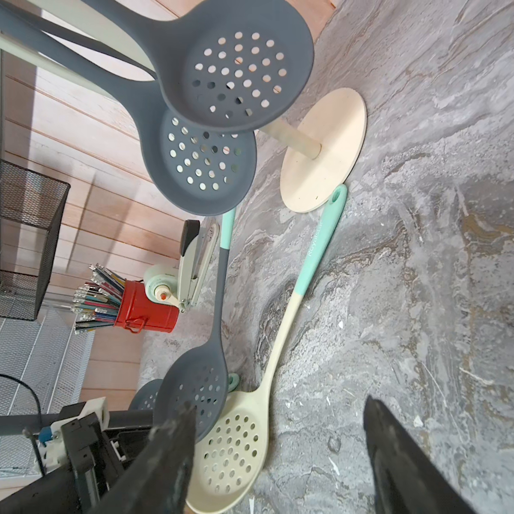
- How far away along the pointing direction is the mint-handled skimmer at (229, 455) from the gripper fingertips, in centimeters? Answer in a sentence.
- Depth-wise, along the approach, the mint-handled skimmer at (229, 455) lies in front of the fingers by 11.6 cm.
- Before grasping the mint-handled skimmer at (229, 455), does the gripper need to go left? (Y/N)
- Y
